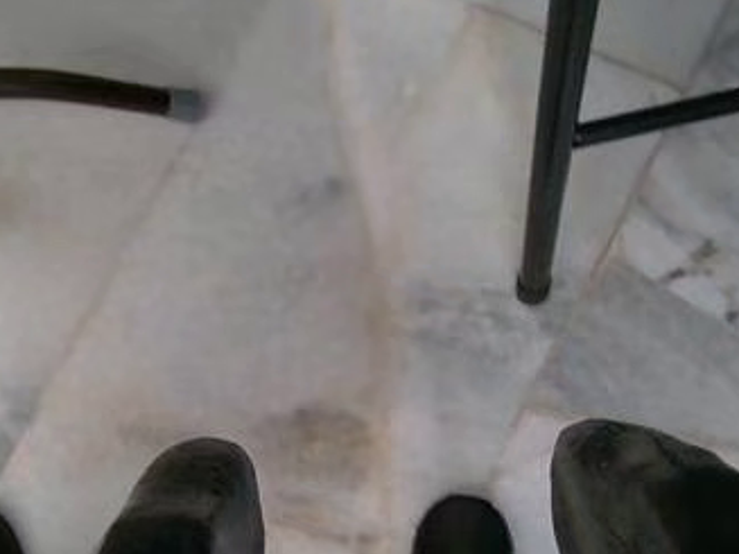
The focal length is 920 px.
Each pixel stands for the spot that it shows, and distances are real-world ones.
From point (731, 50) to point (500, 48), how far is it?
16.4 cm

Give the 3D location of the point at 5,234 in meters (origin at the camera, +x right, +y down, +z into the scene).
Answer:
(-0.282, -0.033, 0.704)

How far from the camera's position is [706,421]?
645 mm

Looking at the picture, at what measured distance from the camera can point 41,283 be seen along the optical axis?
27.32 inches

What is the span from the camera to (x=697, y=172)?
67.9 cm

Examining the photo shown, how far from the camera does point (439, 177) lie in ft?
2.258

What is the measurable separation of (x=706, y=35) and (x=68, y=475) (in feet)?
1.862

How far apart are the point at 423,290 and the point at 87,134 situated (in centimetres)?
28.9

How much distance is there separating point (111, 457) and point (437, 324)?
0.850ft

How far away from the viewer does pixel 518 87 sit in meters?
0.697

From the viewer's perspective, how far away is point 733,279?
2.175ft

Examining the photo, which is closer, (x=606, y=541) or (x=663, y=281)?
(x=606, y=541)

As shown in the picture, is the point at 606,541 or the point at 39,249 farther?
the point at 39,249

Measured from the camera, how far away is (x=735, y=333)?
2.150 ft

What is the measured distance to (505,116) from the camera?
694mm

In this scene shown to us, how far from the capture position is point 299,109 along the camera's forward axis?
27.83 inches

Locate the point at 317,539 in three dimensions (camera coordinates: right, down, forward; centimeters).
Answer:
(-3.7, 18.9, 64.3)

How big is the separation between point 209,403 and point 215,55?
0.269m

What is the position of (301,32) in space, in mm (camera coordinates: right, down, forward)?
(-52, -184, 719)

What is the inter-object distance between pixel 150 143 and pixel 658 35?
0.386m
